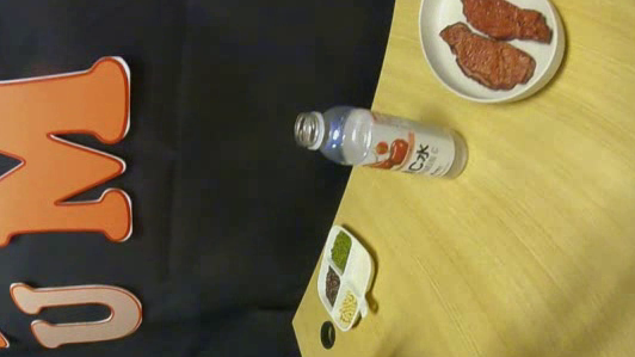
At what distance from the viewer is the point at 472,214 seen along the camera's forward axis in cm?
41.0

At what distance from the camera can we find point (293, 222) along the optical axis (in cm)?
73.3

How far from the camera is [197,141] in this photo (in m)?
0.585

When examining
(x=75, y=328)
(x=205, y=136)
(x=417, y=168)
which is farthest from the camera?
(x=75, y=328)

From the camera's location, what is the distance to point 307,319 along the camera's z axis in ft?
2.728

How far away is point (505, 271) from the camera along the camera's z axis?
0.349 metres

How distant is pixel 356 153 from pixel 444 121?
0.160 m

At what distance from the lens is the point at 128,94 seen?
0.503 meters

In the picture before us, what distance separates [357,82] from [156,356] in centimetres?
84.9

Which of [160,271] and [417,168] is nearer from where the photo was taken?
[417,168]

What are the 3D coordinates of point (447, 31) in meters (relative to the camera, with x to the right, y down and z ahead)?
(0.171, -0.206, 0.413)

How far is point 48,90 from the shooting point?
45.0 centimetres

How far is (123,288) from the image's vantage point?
0.664 metres

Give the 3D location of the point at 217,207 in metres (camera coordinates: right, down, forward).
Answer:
(-0.175, 0.056, 0.657)

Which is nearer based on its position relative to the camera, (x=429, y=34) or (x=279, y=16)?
(x=429, y=34)

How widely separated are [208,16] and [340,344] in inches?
26.16

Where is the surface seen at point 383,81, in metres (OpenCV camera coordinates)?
(0.114, -0.176, 0.593)

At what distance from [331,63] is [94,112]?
368mm

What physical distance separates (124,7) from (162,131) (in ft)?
0.758

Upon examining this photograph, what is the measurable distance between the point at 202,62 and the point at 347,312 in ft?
1.675

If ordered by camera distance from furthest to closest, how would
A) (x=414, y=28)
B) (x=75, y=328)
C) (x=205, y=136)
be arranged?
(x=75, y=328) → (x=205, y=136) → (x=414, y=28)

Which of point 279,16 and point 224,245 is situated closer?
point 279,16

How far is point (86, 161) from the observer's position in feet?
1.720
